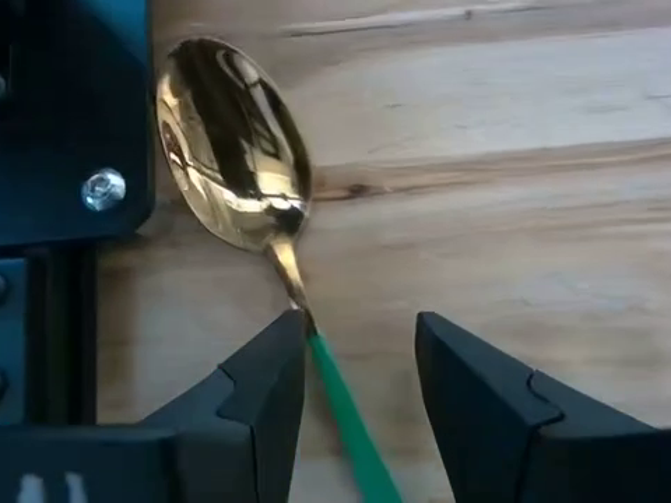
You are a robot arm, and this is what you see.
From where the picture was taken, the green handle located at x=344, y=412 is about 117 millimetres away.
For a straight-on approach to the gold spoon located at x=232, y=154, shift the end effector 34 millimetres left and 40 millimetres up.
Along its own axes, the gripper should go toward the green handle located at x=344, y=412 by 5 millimetres left and 23 millimetres down.
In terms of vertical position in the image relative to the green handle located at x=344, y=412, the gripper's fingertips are further up.
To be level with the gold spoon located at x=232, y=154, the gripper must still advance 22 millimetres.
